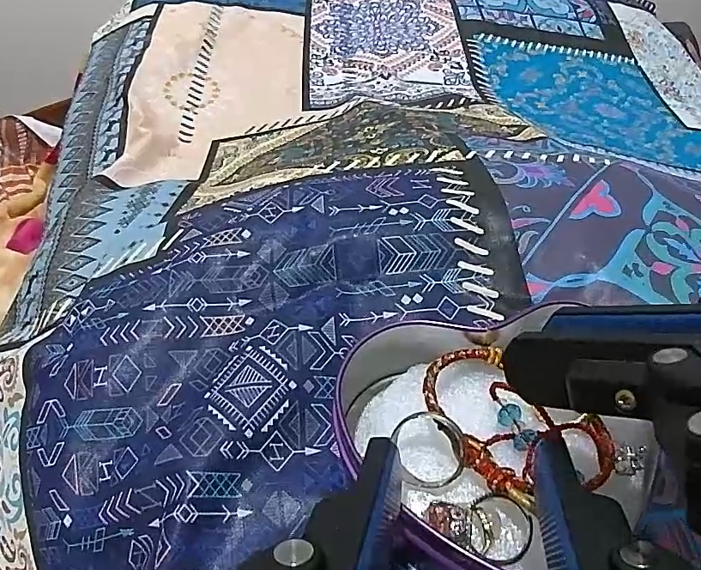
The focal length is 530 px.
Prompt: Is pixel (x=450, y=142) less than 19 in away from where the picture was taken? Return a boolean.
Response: True

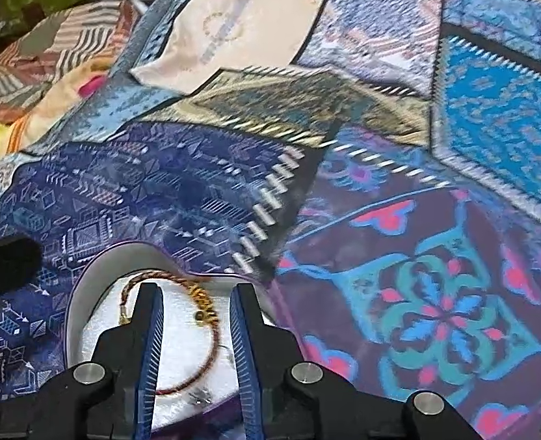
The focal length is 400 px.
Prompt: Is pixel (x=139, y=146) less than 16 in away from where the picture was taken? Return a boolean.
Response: True

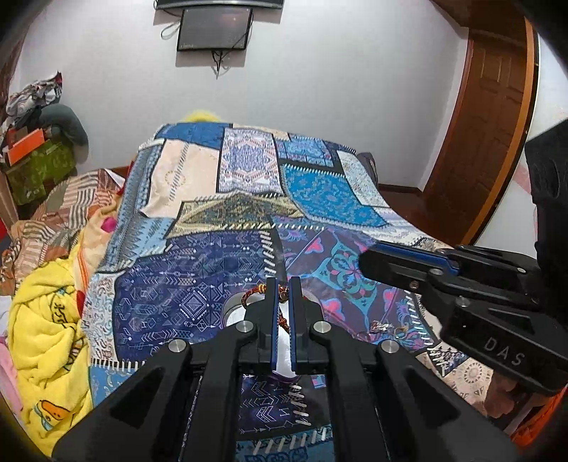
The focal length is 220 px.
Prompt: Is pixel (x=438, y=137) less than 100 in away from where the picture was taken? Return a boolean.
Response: True

